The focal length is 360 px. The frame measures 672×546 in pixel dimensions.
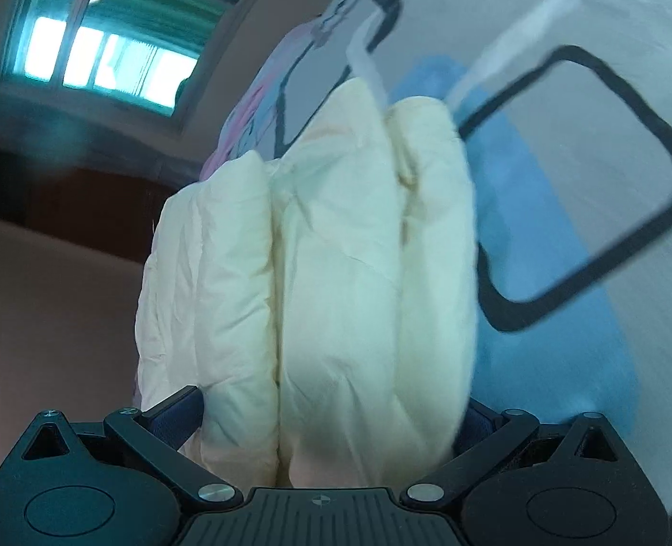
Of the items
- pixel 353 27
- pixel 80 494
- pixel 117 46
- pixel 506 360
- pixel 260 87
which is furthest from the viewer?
pixel 117 46

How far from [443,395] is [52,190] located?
2841 mm

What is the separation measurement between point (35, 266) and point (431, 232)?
3115 mm

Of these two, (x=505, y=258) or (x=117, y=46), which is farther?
(x=117, y=46)

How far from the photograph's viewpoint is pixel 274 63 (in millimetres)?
734

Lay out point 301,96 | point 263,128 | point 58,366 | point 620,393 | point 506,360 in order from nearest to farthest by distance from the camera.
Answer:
point 620,393 < point 506,360 < point 301,96 < point 263,128 < point 58,366

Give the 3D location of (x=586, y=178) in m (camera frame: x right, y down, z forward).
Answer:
(0.087, -0.035, 0.099)

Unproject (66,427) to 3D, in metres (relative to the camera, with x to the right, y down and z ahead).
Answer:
(-0.068, 0.038, 0.065)

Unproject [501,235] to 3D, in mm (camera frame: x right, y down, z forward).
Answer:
(61, -15, 122)

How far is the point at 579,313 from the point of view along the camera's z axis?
0.093m

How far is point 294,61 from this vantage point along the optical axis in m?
0.486

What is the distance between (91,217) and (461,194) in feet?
9.188

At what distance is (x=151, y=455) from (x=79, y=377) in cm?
261.0

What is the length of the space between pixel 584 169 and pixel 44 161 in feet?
8.625

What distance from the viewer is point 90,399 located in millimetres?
1888

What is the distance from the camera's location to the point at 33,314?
1910 millimetres

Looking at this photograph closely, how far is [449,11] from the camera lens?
188 millimetres

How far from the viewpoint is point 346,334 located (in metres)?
0.105

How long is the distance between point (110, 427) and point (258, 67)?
2.036 m

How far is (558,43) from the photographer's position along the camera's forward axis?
0.114 meters

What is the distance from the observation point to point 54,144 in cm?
157.6

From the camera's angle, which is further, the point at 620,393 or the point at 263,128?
the point at 263,128

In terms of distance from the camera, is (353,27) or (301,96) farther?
(301,96)
